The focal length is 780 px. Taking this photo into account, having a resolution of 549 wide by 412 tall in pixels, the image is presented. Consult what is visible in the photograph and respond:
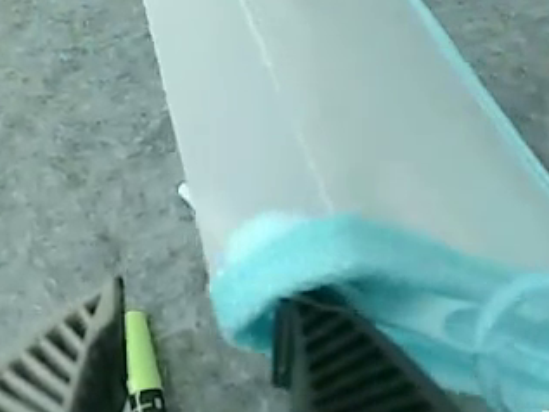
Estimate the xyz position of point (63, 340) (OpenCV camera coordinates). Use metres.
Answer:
(-0.029, 0.019, 0.108)

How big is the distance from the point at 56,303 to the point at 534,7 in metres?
0.181

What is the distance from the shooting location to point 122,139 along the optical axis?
259 millimetres

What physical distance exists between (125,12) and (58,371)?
0.686ft

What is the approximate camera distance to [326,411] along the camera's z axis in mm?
96

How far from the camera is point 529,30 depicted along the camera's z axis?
0.855ft

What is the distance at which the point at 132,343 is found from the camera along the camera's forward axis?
0.221 meters

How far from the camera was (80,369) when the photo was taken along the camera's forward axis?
0.102m

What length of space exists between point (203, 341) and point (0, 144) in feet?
0.340

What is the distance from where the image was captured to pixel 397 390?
9.9 cm

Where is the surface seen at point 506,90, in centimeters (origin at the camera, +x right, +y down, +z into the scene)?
(7.2, -3.6, 25.1)

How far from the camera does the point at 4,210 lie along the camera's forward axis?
25.1cm

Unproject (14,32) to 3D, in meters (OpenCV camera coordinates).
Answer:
(-0.098, -0.066, 0.288)

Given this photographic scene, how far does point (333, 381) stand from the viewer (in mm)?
102

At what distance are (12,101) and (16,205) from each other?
1.72 inches

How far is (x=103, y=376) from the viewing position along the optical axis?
0.357ft
